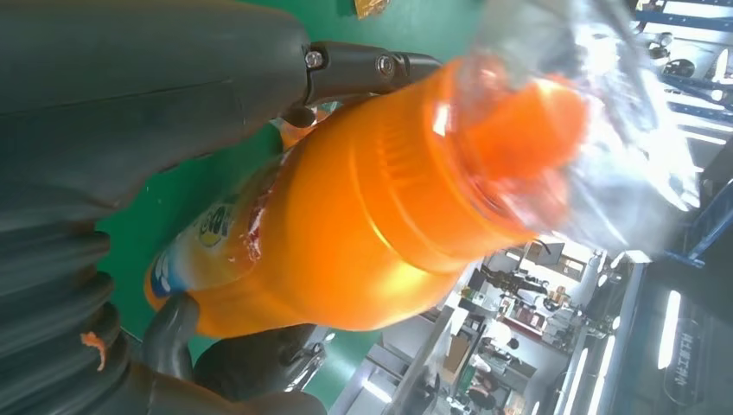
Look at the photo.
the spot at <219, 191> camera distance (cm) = 31.4
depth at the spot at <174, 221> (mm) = 286
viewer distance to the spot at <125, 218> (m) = 0.251
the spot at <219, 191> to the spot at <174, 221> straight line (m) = 0.044
